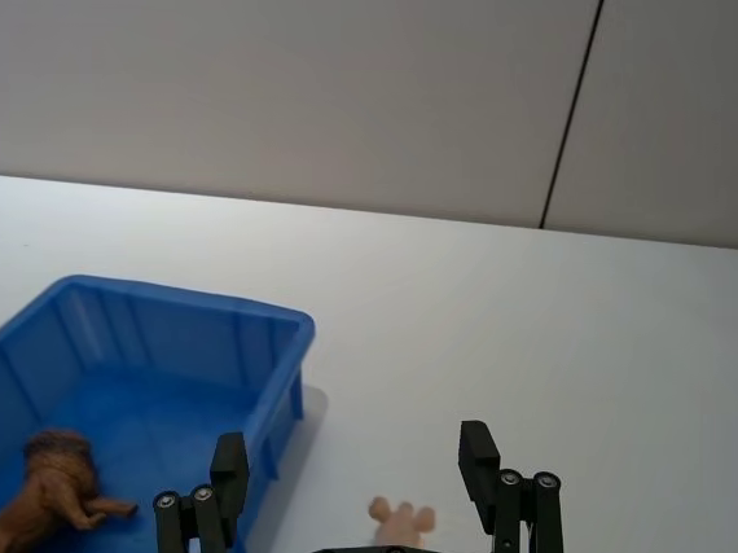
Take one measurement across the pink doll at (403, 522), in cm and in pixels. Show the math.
Real size ≈ 3.5 cm
Edge pixels: (373, 520), (435, 525)
Size in pixels = √((435 - 373)² + (525 - 520)²) = 62 px
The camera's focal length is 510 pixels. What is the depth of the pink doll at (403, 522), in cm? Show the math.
Distance from the camera = focal length · real size / size in pixels = 510 · 3.5 / 62 = 28.8 cm
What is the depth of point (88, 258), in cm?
49.2
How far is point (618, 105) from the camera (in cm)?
45.3
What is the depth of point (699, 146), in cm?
45.9
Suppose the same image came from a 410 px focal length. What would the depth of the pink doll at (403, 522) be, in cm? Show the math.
Distance from the camera = focal length · real size / size in pixels = 410 · 3.5 / 62 = 23.1 cm
